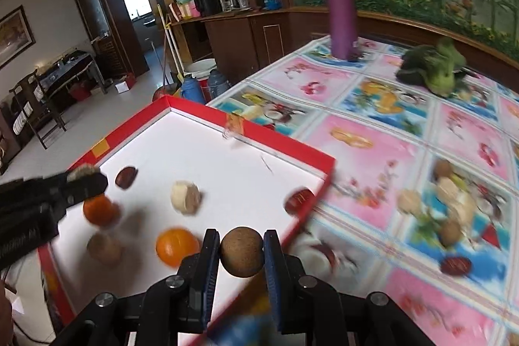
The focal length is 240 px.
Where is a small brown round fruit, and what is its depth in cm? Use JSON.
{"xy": [242, 243], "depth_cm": 10.8}
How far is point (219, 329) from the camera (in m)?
0.14
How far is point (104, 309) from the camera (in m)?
0.06
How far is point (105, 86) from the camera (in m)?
3.12
